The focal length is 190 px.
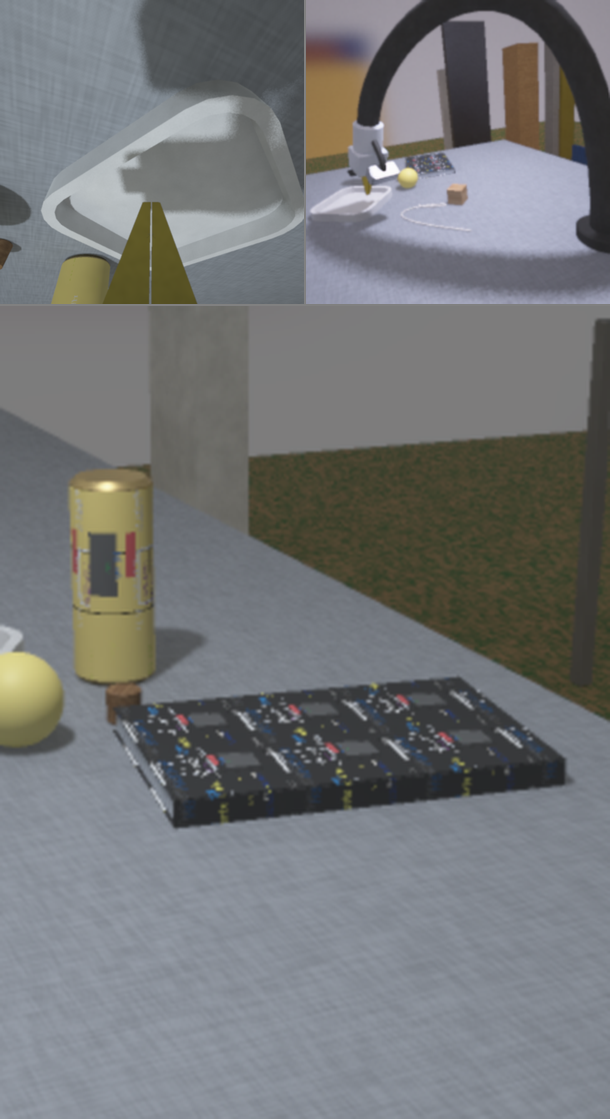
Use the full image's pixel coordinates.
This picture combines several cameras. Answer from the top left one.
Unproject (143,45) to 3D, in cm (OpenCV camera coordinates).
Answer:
(-0.3, -4.7, 8.4)

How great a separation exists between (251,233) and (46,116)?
0.606 feet

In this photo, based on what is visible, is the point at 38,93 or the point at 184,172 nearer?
the point at 38,93

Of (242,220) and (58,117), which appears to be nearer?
(58,117)

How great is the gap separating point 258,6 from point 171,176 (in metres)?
0.10

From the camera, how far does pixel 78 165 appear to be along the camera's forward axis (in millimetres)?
117

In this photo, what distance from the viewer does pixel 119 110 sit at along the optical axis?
103 mm

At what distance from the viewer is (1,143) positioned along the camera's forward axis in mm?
112

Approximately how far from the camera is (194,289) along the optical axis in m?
0.31

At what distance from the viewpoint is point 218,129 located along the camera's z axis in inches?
4.38

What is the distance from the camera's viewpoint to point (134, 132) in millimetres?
99

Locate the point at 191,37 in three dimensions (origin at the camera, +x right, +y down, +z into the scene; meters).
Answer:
(0.017, -0.050, 0.083)

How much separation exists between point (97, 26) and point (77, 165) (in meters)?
0.07

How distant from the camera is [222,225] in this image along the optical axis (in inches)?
7.09

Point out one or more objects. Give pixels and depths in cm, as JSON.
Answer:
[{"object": "tray", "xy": [186, 175], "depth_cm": 13.4}]

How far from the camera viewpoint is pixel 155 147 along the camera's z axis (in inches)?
4.60

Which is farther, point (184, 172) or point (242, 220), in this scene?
point (242, 220)

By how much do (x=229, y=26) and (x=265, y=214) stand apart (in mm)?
158
